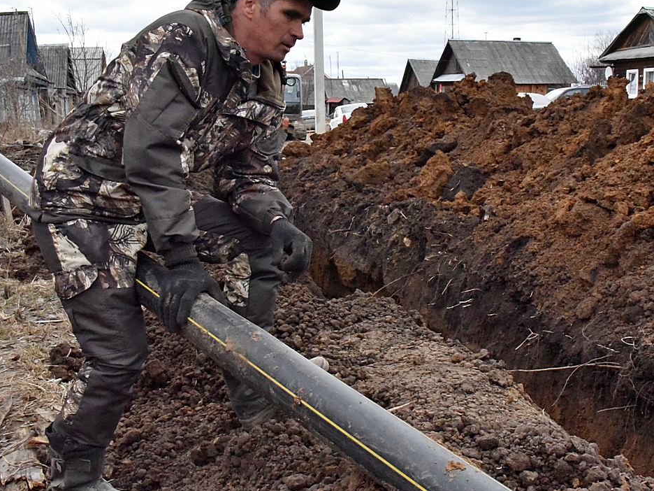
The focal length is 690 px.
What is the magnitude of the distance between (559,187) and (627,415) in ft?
6.23

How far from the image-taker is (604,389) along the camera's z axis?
139 inches

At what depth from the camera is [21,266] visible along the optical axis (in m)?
5.71

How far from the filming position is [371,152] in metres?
7.63

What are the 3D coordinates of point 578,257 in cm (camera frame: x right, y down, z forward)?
(154, 7, 409)

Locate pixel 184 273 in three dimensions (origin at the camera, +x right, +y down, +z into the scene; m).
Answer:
(-0.51, 0.10, 2.55)

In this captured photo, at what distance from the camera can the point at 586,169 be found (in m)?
4.79

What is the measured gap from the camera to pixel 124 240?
263cm

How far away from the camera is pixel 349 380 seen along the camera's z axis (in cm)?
325

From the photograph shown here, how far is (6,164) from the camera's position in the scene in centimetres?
431

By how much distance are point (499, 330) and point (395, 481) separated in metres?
2.61

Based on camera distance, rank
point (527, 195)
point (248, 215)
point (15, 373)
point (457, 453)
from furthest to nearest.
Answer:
point (527, 195) > point (15, 373) > point (248, 215) > point (457, 453)

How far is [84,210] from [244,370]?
843 millimetres

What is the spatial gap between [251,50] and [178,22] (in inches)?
11.7

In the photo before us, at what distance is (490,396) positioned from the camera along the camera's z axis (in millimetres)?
3002

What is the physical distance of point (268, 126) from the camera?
305cm

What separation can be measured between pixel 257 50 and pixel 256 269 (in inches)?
43.8

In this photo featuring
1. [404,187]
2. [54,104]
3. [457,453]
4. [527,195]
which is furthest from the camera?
[54,104]

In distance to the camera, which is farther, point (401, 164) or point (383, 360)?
point (401, 164)

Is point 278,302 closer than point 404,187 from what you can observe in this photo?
Yes

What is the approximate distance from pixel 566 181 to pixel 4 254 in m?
4.49

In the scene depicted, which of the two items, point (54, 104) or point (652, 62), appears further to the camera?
point (652, 62)

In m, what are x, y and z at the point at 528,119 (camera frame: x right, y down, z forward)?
(1.83, -1.14, 6.08)
